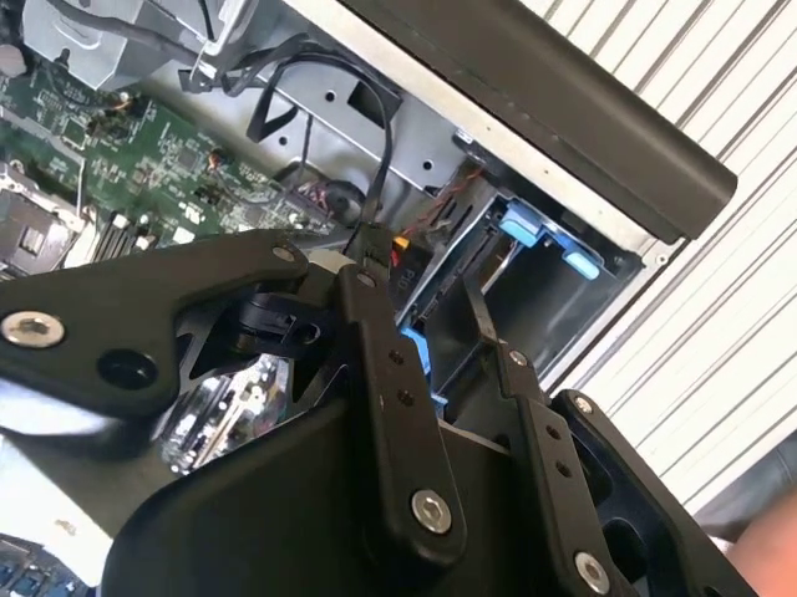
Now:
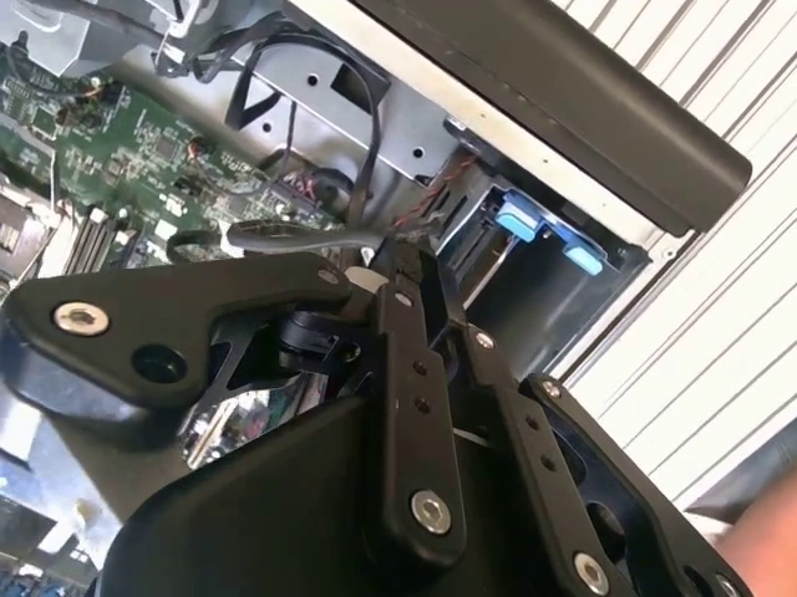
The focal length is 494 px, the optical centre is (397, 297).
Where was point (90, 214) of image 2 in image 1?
[113, 220]
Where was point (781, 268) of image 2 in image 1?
[776, 283]
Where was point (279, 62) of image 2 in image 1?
[300, 79]
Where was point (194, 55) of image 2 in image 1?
[224, 72]
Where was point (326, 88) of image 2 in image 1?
[343, 104]
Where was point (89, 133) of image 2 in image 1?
[115, 144]
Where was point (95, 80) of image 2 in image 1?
[123, 95]
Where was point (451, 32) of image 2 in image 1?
[461, 54]
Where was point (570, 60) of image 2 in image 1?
[569, 80]
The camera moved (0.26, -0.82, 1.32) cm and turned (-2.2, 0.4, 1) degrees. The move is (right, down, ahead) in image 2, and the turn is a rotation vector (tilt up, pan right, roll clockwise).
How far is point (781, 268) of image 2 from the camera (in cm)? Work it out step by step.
Same point in image 1: (776, 283)
Lens distortion: small
Without the rotation = (776, 283) rotated by (2.2, -0.4, -1) degrees = (771, 258)
Disparity in x = 771 − 781 = -10 px
Pixels from centre = 771 − 397 = 374 px
Depth = (focal length × move right − pixels from centre × move ahead) ÷ disparity = (494 × 0.26 − 374 × 1.32) ÷ (-10) = (128.44 − 493.68) ÷ (-10) = -365.24 ÷ (-10) = 36.5 cm
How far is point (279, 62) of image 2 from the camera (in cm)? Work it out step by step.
Same point in image 1: (300, 79)
Lens distortion: small
Without the rotation = (300, 79) rotated by (2.2, -0.4, -1) degrees = (291, 57)
Disparity in x = 291 − 279 = 12 px
Pixels from centre = 291 − 397 = -106 px
Depth = (focal length × move right − pixels from centre × move ahead) ÷ disparity = (494 × 0.26 − (-106) × 1.32) ÷ 12 = (128.44 − (-139.92)) ÷ 12 = 268.36 ÷ 12 = 22.4 cm
